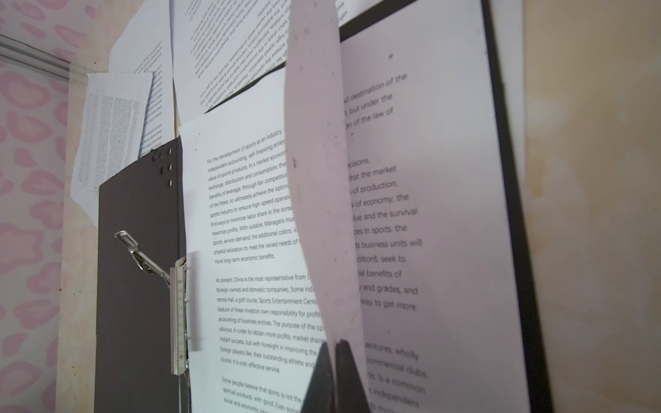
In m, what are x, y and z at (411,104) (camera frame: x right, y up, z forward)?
(0.036, 0.041, 0.111)

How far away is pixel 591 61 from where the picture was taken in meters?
0.083

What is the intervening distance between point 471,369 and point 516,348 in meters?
0.017

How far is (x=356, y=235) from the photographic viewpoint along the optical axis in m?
0.121

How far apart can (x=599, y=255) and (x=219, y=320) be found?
203mm

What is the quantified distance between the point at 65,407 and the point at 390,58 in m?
0.678

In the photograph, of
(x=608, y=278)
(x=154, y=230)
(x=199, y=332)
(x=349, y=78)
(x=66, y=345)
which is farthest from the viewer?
(x=66, y=345)

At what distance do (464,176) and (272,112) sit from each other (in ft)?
0.378

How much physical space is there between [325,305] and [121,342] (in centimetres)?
33.1

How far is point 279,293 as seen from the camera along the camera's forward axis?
0.149m

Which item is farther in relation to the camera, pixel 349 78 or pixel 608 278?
pixel 349 78

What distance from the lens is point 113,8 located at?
393 mm

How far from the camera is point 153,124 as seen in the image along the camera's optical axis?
0.282 meters

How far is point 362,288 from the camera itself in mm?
118

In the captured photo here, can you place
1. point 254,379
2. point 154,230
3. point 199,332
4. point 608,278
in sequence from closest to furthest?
point 608,278 < point 254,379 < point 199,332 < point 154,230

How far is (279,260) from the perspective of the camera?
0.150 metres

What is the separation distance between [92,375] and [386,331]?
458 mm

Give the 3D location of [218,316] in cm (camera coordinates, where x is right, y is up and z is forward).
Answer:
(-8.1, -7.4, 18.0)

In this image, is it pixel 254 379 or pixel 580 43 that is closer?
pixel 580 43

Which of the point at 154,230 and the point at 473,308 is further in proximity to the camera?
the point at 154,230

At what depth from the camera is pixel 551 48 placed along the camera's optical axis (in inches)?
3.50

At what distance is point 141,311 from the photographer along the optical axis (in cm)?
26.5

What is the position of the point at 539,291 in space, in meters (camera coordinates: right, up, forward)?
(0.072, -0.027, 0.085)
